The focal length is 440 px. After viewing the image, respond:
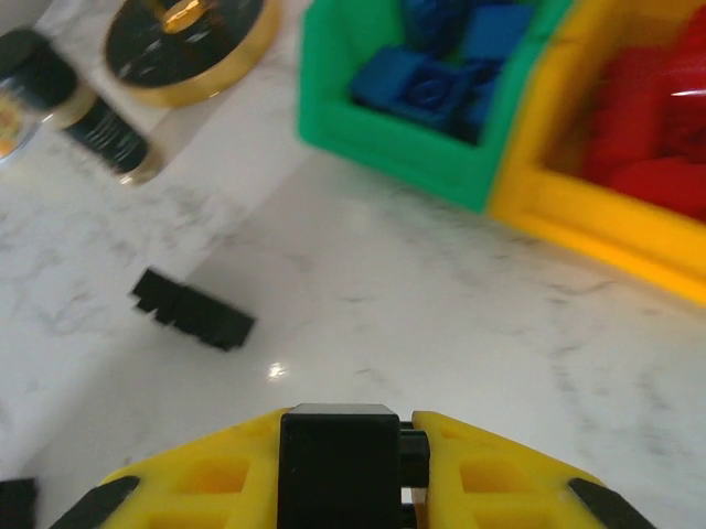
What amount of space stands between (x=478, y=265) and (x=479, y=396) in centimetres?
6.7

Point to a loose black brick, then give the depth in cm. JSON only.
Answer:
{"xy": [193, 312], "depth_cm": 22.8}

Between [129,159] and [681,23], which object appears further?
[129,159]

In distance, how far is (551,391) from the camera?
0.20 metres

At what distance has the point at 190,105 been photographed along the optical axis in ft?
1.10

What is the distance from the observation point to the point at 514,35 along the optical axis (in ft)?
0.76

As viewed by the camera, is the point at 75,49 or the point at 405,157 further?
the point at 75,49

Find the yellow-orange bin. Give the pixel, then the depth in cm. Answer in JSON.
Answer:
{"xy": [552, 211], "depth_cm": 18.9}

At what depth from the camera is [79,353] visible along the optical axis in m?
0.28

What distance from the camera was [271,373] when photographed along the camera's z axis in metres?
0.24

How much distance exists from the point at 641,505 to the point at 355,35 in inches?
10.40

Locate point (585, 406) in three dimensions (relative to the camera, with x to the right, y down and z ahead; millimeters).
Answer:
(104, 62, 193)

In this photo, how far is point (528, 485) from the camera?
0.06 m

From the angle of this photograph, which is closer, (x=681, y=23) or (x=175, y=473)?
(x=175, y=473)

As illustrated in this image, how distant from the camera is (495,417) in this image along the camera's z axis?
20.1 cm

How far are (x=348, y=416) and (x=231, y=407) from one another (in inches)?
7.30

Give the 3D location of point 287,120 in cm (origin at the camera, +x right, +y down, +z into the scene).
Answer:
(-4.6, -10.3, 30.3)

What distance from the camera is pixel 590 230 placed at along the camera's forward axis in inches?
7.24

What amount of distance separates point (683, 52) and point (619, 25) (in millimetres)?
33
